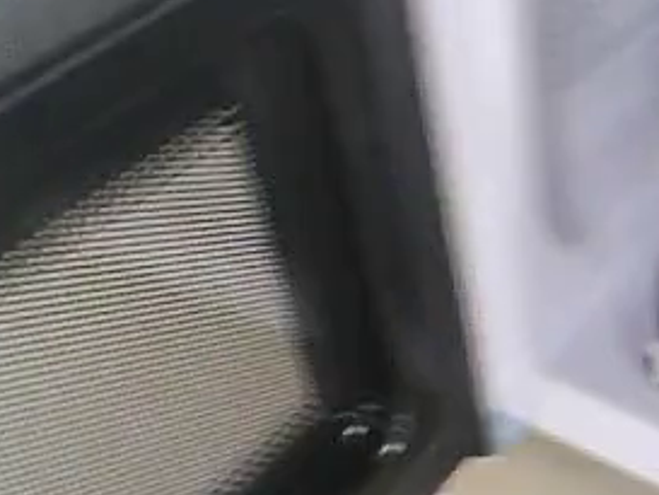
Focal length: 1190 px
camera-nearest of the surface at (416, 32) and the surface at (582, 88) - the surface at (416, 32)
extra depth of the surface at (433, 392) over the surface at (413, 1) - 8.0 cm
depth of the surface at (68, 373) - 34.1 cm
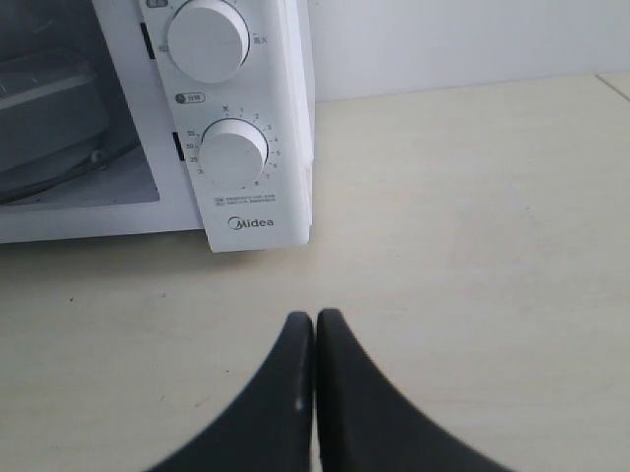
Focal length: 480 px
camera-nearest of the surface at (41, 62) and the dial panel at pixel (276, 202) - the dial panel at pixel (276, 202)
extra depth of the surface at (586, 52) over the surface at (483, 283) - 24.4 cm
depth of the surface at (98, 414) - 30.1 cm
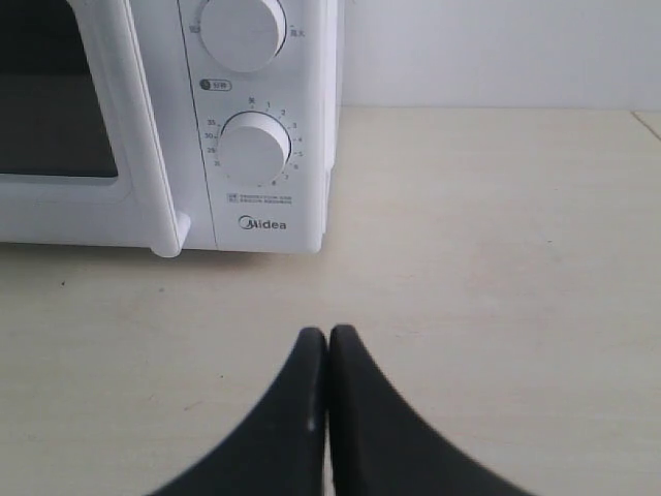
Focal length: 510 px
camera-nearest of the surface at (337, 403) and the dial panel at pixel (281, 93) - the surface at (337, 403)
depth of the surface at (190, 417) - 29.3 cm
